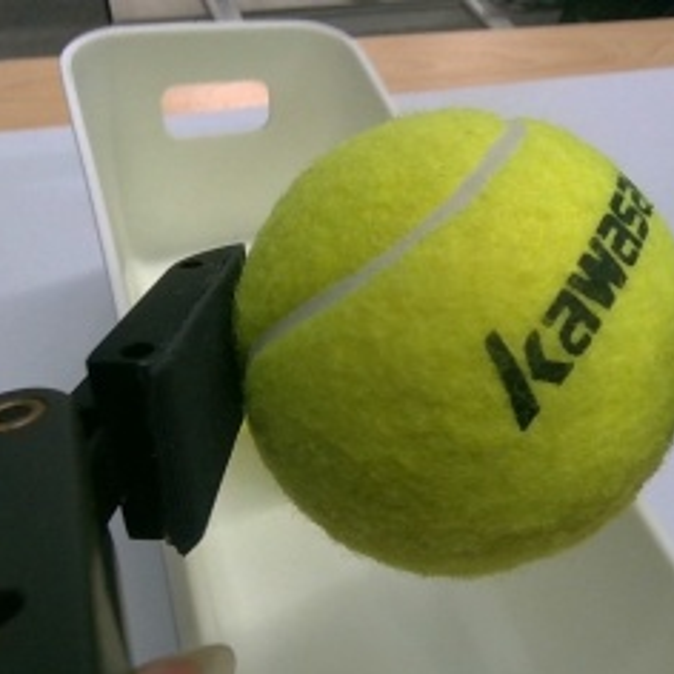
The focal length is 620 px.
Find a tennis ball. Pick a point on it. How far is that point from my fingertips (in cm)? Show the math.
Where the fingertips would meet: pixel (441, 316), depth ≈ 10.8 cm
Tennis ball: pixel (466, 321), depth ≈ 7.3 cm
Forward = object depth − fingertip depth = 7.3 − 10.8 = -3.5 cm
Right of the fingertips ≈ 0.2 cm
Down from the fingertips ≈ 0.2 cm
Total distance = √(forward² + right² + down²) = √((-3.5)² + 0.2² + 0.2²) = 3.5 cm
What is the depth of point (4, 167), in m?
0.292
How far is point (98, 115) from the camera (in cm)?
21.3
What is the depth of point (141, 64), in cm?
21.6
